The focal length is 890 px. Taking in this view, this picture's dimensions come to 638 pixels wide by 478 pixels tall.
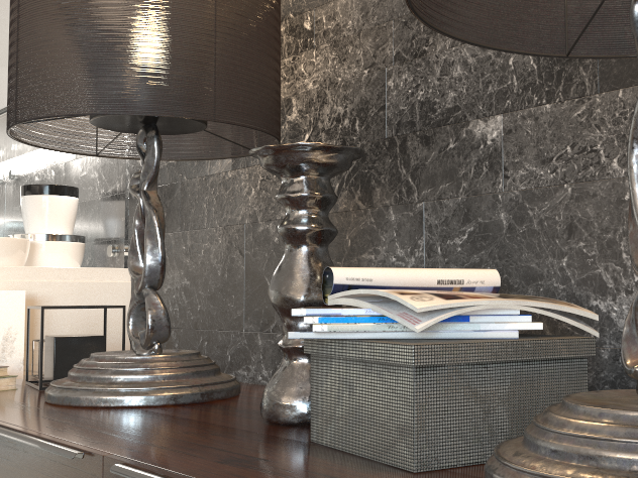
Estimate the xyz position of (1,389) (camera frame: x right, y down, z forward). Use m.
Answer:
(-0.75, 0.36, 2.21)

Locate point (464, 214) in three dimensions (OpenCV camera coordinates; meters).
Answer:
(0.28, -0.05, 1.70)

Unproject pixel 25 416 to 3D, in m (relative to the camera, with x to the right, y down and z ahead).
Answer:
(-0.54, 0.33, 1.71)

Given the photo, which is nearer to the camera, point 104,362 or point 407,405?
point 407,405

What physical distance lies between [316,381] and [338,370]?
0.24ft

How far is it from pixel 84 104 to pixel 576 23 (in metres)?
0.97

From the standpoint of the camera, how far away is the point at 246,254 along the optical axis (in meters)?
2.33

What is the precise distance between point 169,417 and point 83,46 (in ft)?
2.43

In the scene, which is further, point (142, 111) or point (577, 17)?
point (142, 111)

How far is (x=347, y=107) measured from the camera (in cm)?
201

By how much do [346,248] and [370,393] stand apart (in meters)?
0.82

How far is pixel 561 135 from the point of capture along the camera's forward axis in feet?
4.97

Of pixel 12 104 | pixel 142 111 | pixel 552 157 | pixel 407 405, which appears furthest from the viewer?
pixel 12 104

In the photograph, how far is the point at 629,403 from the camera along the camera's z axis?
997mm

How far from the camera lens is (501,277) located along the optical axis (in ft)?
5.31

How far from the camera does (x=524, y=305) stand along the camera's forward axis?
1216 millimetres

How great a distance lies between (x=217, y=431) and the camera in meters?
1.48

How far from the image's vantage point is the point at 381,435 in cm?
116

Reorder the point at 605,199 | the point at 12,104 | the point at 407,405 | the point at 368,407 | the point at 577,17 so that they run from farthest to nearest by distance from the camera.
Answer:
the point at 12,104 > the point at 605,199 > the point at 577,17 > the point at 368,407 > the point at 407,405

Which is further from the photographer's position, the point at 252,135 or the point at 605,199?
the point at 252,135

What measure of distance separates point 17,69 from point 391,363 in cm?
115

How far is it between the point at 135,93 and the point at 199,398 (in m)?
0.63

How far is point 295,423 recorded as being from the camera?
1518 millimetres
